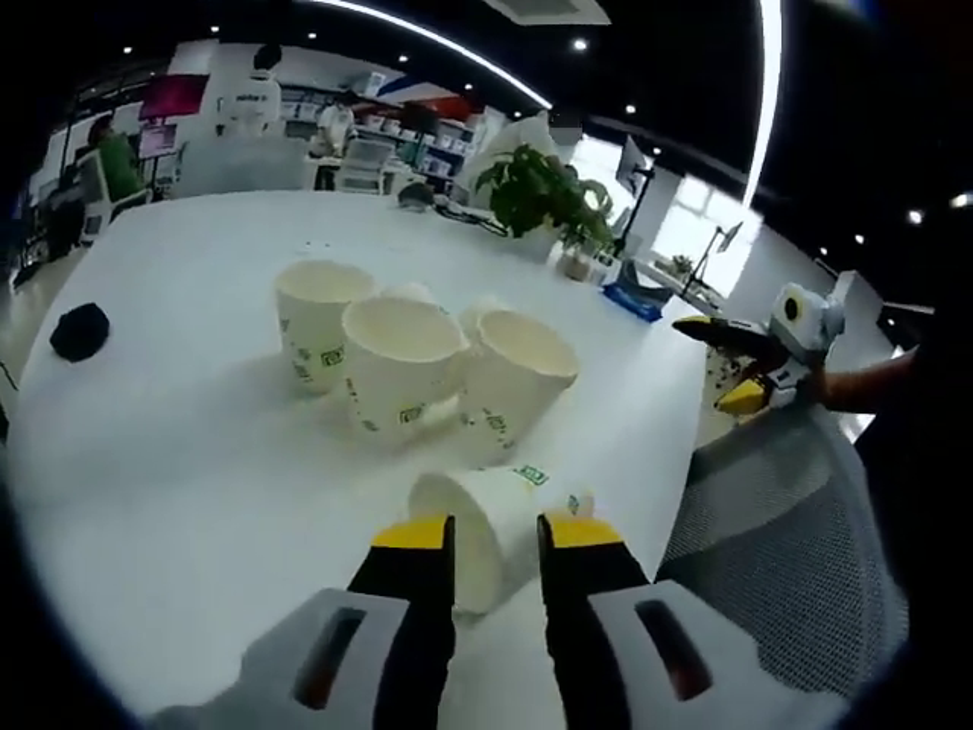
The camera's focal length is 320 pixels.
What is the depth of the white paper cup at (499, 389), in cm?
19.9
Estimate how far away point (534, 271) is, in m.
0.774
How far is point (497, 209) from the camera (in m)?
0.821
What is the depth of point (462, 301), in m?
0.466
